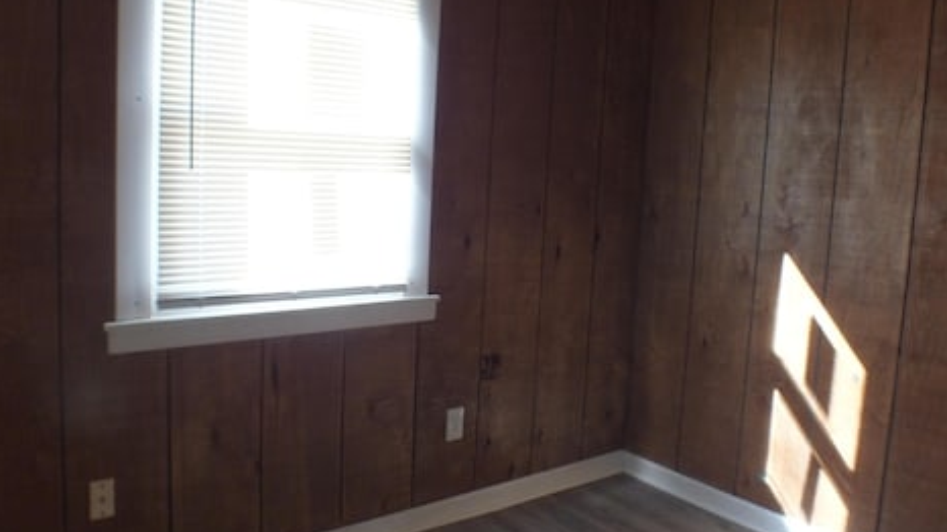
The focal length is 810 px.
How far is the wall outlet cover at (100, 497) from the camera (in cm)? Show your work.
Edges: (102, 478), (102, 521)
Physical span ≈ 12.2 cm
Span in the image = 521 - 478 = 43 px
Depth = focal length × physical span / span in the image = 810 × 12.2 / 43 = 229.8 cm
